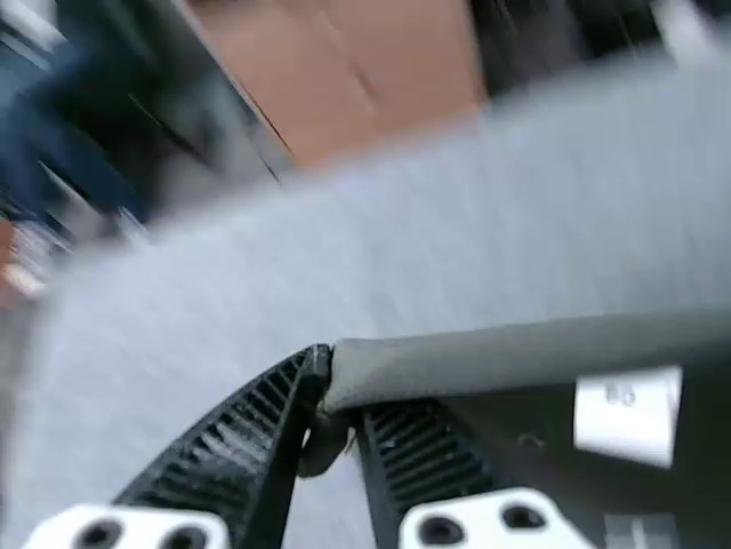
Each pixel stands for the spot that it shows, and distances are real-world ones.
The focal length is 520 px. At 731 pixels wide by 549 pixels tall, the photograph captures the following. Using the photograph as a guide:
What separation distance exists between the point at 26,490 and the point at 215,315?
0.870 ft

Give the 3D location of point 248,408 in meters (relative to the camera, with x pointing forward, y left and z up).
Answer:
(0.104, 0.021, -0.028)

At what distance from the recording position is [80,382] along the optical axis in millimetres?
554

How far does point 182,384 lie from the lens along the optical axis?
48.9 cm

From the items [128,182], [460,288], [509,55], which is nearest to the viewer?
[460,288]

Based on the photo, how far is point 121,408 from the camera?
512mm

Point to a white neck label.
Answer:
[627, 413]

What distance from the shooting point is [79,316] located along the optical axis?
59.9 centimetres

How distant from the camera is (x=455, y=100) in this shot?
1.264 metres

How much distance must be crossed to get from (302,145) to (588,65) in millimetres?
774

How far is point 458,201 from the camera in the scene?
439 millimetres

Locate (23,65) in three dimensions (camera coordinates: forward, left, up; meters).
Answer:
(1.691, 1.070, 0.664)

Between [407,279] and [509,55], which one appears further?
[509,55]

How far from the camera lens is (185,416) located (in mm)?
470

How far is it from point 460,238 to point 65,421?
440mm

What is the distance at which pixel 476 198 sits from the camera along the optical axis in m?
0.434

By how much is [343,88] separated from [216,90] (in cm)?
98.7

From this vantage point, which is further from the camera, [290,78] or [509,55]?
[509,55]
